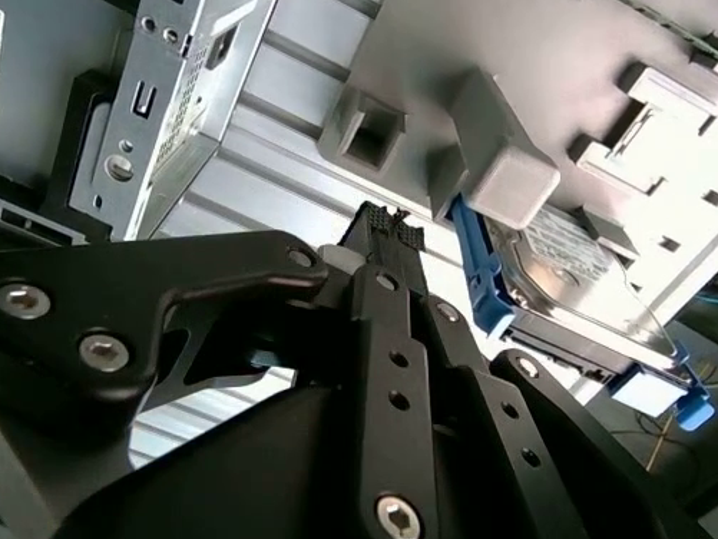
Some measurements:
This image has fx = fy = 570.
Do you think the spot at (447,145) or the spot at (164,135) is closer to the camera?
The spot at (164,135)
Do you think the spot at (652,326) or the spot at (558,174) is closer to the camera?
The spot at (558,174)
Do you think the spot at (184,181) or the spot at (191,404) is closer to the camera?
The spot at (184,181)
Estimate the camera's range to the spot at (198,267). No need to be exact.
~4 inches
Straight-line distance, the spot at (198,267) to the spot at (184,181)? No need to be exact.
~9 inches
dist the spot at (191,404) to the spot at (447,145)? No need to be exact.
~12 inches
